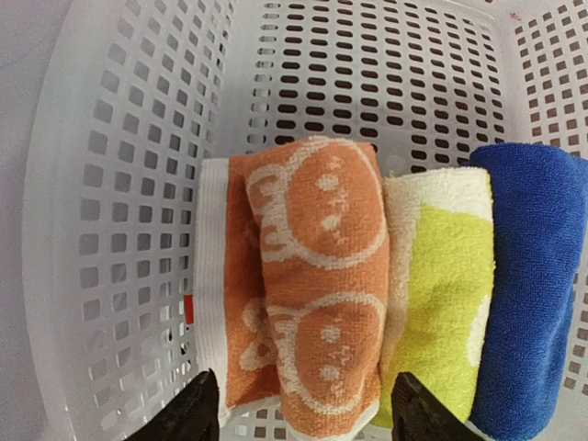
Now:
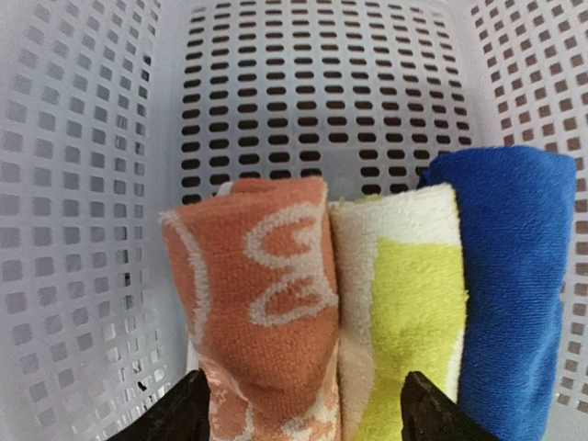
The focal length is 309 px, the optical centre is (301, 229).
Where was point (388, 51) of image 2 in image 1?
[442, 54]
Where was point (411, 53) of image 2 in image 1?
[461, 59]
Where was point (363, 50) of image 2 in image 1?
[421, 49]
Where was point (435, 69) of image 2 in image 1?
[480, 76]
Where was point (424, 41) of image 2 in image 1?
[473, 50]
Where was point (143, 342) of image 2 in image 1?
hidden
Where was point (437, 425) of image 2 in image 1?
on the gripper
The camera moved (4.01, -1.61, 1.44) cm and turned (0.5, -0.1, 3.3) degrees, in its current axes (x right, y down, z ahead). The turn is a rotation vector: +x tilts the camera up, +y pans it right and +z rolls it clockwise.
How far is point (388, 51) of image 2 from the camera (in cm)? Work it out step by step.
Match in image 1: (442, 54)
Lens distortion: too large to triangulate
Depth by eye ~ 16.6 cm
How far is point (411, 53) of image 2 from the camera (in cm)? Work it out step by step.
Match in image 1: (461, 59)
Lens distortion: too large to triangulate
Depth by eye ~ 16.8 cm
